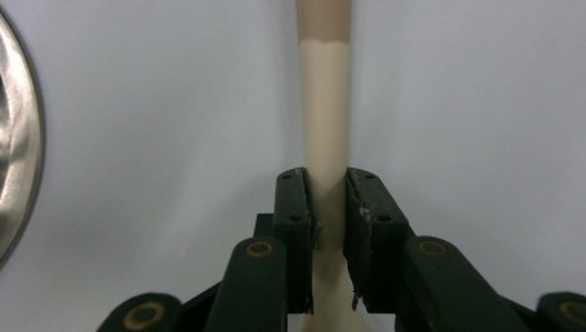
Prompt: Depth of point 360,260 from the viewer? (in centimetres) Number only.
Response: 7.6

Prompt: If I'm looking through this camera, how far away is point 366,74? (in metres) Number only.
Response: 0.108

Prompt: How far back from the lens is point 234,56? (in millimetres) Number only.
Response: 110

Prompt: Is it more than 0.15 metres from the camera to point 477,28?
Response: no

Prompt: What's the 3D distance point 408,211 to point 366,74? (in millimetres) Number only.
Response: 46

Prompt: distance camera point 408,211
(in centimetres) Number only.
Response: 10.8

